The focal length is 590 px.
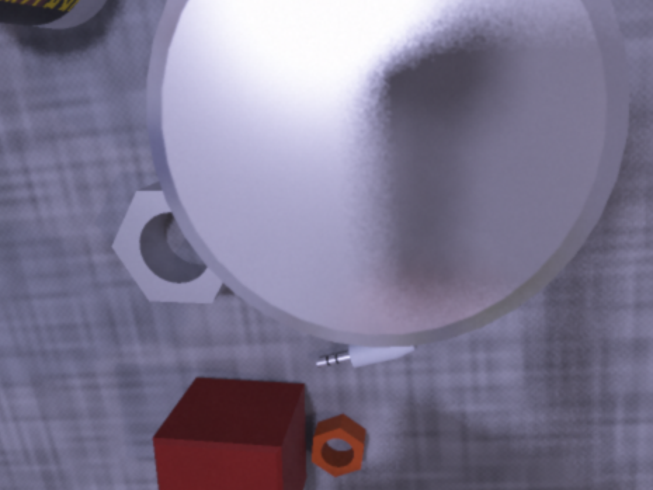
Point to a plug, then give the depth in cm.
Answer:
(364, 355), 21.2 cm

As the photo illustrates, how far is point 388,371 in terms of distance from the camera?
222 mm

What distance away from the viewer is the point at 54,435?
254 mm

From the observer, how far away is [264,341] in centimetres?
22.6

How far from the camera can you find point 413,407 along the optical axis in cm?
22.5

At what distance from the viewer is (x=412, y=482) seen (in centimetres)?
23.4

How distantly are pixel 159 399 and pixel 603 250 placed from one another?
178mm

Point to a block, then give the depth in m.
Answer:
(232, 465), 0.192 m

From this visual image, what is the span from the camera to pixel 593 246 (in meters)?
0.198

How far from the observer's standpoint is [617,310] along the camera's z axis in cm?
20.3

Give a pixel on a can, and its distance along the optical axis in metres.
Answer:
(388, 117), 0.077 metres

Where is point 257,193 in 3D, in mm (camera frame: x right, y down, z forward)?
(-9, -7, 82)

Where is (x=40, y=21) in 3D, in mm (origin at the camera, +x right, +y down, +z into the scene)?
(-87, -68, 184)

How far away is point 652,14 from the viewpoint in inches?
6.92

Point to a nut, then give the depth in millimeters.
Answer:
(334, 457), 231 millimeters
